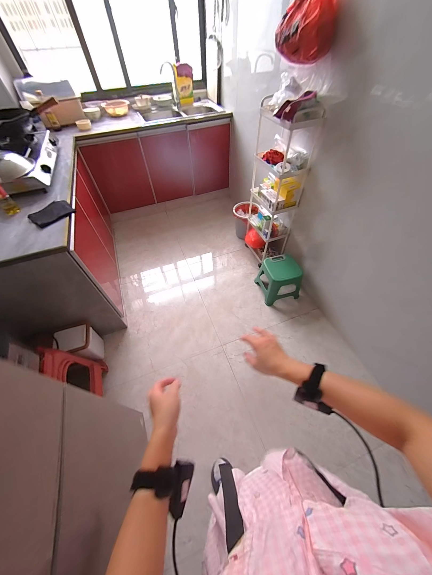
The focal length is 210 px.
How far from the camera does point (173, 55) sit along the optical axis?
1.937 m

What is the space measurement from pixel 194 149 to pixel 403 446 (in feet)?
8.604

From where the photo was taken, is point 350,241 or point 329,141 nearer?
point 329,141

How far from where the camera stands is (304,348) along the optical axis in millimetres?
1325

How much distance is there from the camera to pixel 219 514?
408 mm

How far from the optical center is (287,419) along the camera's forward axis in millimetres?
1140

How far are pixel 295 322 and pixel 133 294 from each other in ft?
4.137

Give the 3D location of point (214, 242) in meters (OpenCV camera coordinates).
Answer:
(-0.014, -0.439, 2.039)

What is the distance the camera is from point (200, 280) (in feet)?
5.747

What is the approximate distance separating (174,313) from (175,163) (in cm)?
151.6

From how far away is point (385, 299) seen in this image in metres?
1.165

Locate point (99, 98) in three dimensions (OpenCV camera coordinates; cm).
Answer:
(-109.4, -177.0, 195.4)

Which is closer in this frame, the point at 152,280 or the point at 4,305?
the point at 4,305

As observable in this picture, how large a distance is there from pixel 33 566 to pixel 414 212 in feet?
5.948

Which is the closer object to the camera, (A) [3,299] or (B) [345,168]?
(A) [3,299]

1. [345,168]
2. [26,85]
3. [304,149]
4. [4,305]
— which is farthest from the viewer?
[26,85]

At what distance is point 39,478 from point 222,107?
9.021ft

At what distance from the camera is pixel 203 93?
2.169 metres

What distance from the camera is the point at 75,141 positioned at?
1601 mm

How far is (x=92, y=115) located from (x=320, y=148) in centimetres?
189.3

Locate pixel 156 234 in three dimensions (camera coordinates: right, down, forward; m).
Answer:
(-0.610, -0.541, 2.146)

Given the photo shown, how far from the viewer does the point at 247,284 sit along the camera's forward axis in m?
1.717

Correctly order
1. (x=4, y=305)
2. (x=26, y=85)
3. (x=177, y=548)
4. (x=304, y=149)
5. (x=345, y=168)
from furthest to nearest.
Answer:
(x=26, y=85) → (x=304, y=149) → (x=345, y=168) → (x=4, y=305) → (x=177, y=548)
